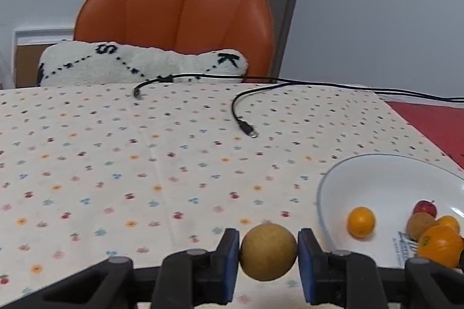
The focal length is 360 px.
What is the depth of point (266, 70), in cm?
78.2
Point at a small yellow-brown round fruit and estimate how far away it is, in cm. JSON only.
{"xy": [267, 250], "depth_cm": 13.8}
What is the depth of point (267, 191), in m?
0.319
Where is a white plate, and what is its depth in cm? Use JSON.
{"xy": [384, 183], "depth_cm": 32.8}
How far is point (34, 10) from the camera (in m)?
1.238
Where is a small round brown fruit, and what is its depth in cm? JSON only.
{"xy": [419, 222], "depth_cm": 27.8}
